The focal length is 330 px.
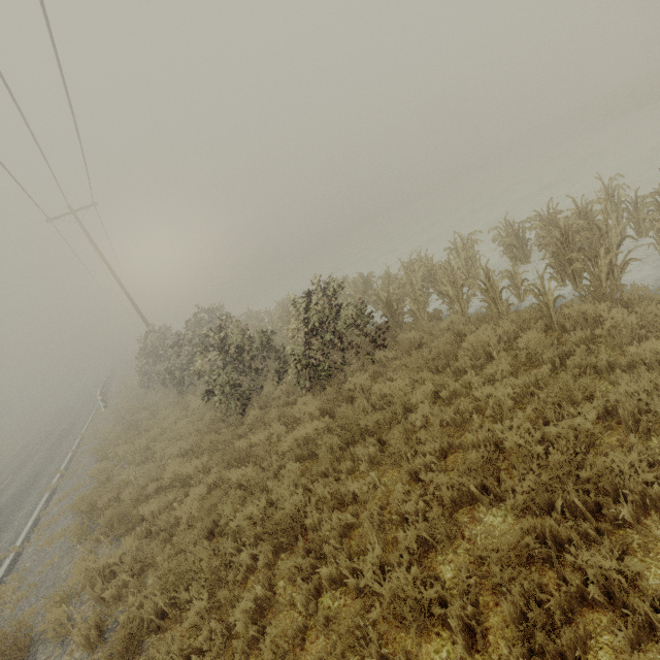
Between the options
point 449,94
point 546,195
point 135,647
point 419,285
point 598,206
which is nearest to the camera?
point 135,647

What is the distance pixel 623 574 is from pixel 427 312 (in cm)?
772

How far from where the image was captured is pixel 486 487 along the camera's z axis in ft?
14.0

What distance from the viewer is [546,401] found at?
498 cm

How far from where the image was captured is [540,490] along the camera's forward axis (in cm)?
360

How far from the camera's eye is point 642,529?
3145 millimetres

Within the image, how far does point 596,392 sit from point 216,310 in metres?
18.4

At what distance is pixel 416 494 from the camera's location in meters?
4.46

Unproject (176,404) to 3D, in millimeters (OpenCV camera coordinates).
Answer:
(-6986, 3411, 15055)

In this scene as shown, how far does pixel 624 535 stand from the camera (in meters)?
2.99

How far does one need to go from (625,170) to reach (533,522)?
19.1 m

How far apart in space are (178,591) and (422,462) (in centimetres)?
424

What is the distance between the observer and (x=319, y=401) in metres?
7.92

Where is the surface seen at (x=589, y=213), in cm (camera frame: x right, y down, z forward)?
(661, -296, 841)

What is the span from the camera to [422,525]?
4.02 metres

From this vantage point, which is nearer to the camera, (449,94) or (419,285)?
(419,285)

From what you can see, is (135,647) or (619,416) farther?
(135,647)

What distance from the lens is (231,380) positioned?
1029 cm

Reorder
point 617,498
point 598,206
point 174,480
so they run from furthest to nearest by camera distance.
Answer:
point 598,206 → point 174,480 → point 617,498

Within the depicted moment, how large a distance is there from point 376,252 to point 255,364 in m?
22.8

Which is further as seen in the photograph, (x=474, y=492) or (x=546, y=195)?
(x=546, y=195)

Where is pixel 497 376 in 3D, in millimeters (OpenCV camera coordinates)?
(2880, 806, 5672)
